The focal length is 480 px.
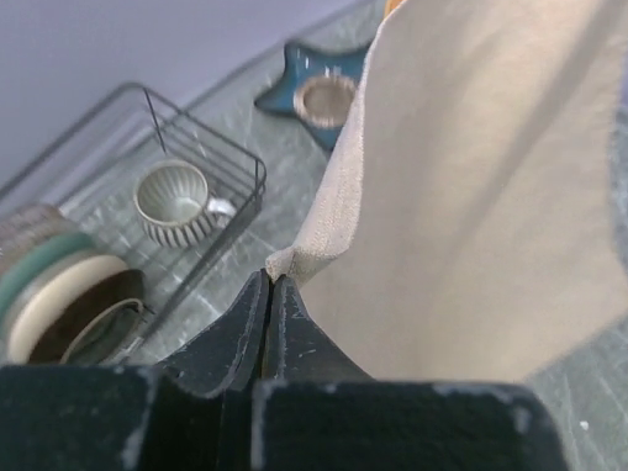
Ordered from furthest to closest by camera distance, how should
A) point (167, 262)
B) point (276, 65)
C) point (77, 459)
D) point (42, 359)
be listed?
point (276, 65)
point (167, 262)
point (42, 359)
point (77, 459)

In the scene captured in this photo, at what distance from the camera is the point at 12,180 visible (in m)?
0.578

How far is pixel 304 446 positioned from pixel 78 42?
61.4 centimetres

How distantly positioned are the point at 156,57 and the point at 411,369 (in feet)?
1.793

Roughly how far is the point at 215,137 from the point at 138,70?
0.146m

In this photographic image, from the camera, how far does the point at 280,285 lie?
131 mm

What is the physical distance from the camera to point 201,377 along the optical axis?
7.2 cm

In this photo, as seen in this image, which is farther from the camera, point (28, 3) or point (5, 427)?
point (28, 3)

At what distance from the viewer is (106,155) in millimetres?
669

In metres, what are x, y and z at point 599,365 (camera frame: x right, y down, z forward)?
(0.327, 0.149, 0.564)

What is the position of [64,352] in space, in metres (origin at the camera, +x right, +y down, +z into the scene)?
(-0.244, 0.114, 0.462)

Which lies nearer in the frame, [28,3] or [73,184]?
[28,3]

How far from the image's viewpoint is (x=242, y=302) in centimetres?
11.6

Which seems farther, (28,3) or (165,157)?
(165,157)

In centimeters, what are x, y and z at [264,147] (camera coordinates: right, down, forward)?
(-7.3, -13.1, 71.1)

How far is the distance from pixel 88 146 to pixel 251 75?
0.922 feet

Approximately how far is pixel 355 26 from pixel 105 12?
43.5cm

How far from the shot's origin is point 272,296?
0.123 meters

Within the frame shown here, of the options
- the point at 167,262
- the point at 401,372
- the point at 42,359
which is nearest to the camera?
the point at 401,372

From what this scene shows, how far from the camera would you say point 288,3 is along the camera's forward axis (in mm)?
742

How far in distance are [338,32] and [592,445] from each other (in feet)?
2.259

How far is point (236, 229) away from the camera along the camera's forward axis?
653mm

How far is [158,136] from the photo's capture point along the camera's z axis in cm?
70.9
